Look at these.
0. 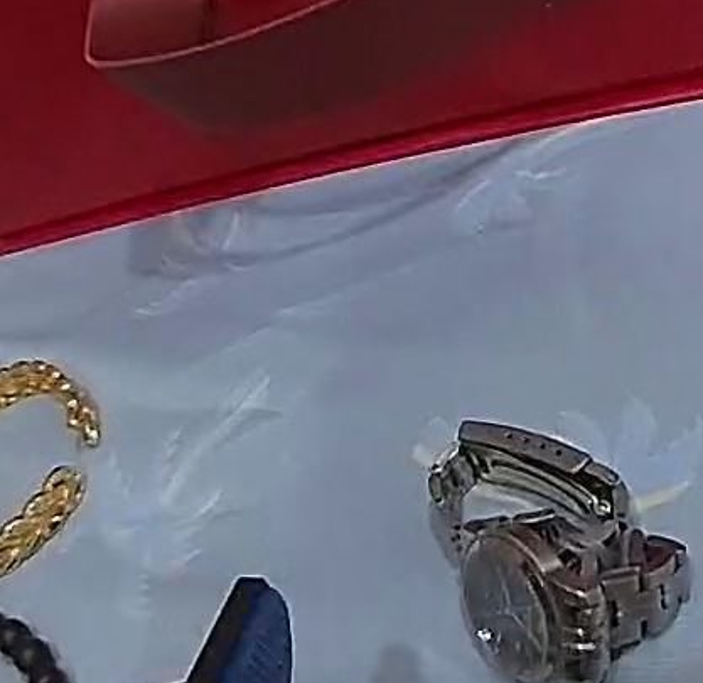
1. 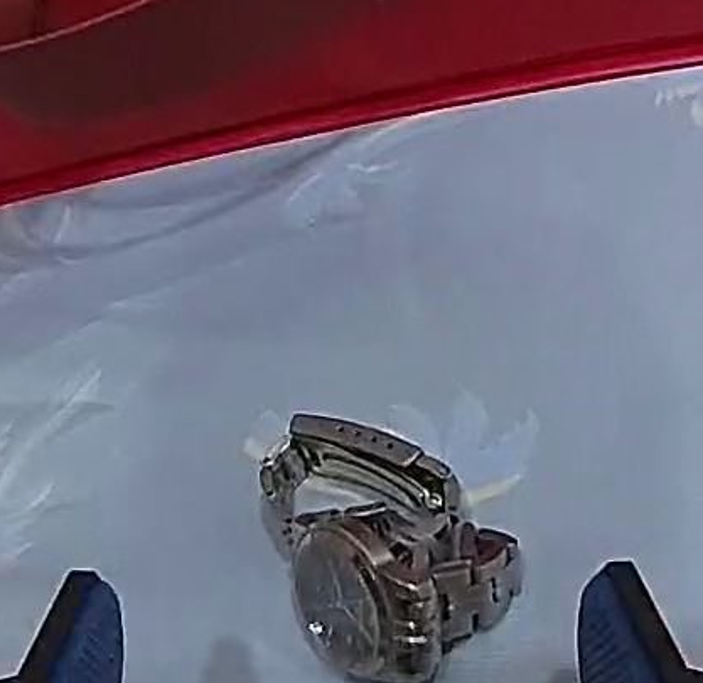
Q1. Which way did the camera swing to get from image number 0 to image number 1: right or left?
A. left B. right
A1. B.

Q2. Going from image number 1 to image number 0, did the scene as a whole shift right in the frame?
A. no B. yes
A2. B.

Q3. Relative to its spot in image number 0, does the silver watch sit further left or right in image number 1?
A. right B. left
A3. B.

